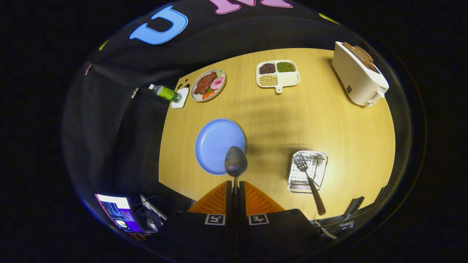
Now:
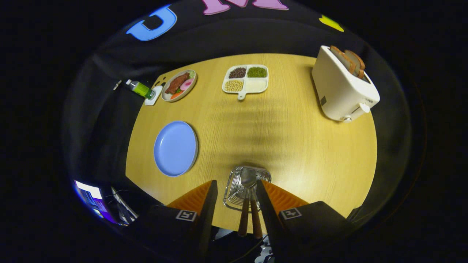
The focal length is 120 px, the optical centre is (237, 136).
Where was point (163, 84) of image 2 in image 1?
[187, 86]
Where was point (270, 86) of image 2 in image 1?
[301, 78]
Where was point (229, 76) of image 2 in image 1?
[260, 72]
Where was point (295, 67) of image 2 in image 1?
[316, 60]
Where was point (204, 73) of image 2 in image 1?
[232, 71]
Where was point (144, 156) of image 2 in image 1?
[182, 158]
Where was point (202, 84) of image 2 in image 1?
[234, 82]
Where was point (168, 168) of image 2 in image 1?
[213, 167]
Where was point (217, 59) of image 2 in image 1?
[240, 57]
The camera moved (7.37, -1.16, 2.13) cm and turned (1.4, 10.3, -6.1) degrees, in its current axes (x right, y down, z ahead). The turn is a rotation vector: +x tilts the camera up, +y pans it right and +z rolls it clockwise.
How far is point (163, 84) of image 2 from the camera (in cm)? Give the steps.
Match in image 1: (187, 86)
Lens distortion: too large to triangulate
Estimated depth ≈ 55.5 cm
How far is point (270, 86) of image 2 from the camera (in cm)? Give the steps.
Match in image 1: (301, 78)
Lens distortion: too large to triangulate
Estimated depth ≈ 34.6 cm
